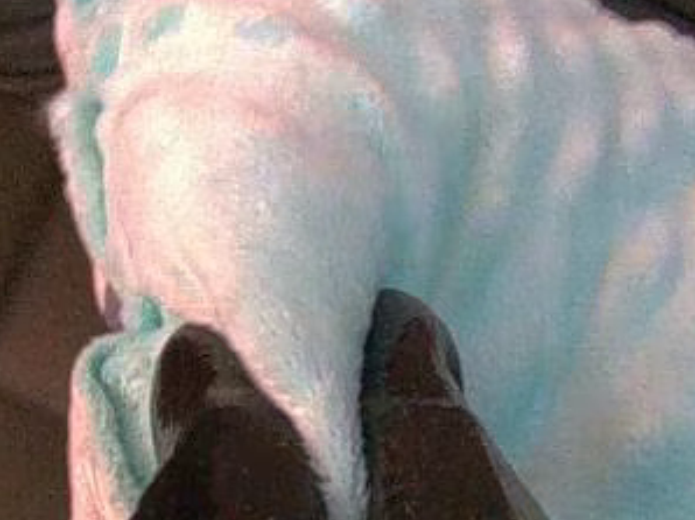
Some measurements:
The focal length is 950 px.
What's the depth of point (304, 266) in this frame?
about 8.7 cm
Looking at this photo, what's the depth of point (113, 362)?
about 10.6 cm
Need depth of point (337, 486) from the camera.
about 7.0 cm
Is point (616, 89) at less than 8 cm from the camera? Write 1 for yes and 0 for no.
0
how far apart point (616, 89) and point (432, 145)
about 4.7 cm
